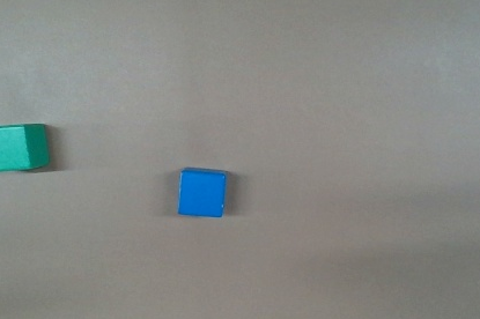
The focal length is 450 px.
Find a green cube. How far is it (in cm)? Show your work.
Location: (13, 147)
Endpoints: (13, 125), (17, 170)
Apparent span = √((17 − 13)² + (170 − 125)²) = 45 px
True span ≈ 5.0 cm
Distance from the camera = focal length × true span / apparent span = 450 × 5.0 / 45 = 50.0 cm
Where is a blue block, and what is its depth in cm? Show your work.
Location: (200, 185)
Endpoints: (200, 215), (204, 169)
Apparent span = √((204 − 200)² + (215 − 169)²) = 46 px
True span ≈ 5.1 cm
Distance from the camera = focal length × true span / apparent span = 450 × 5.1 / 46 = 49.9 cm
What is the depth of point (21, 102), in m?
0.531
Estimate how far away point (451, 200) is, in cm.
55.0
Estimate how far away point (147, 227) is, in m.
0.556
